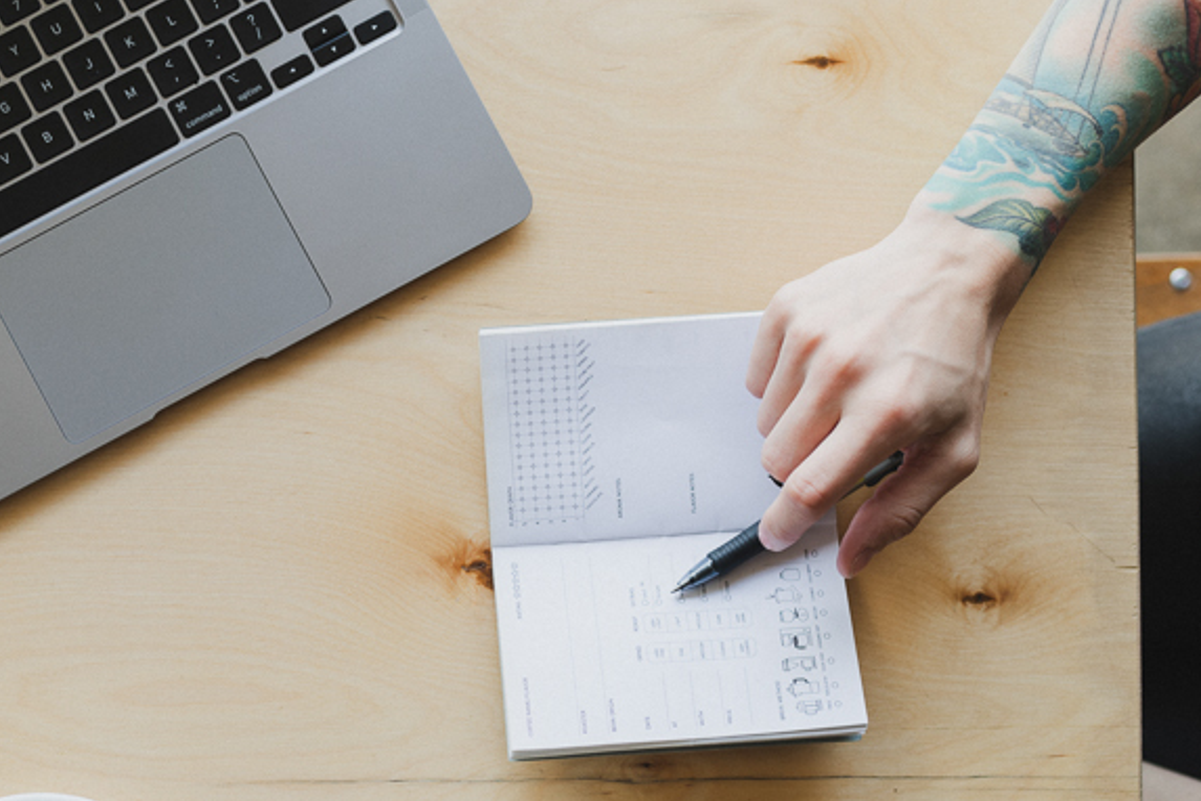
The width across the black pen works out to 1 centimeter.
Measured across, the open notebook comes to 14 centimeters.
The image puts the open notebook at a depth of 59 centimeters.
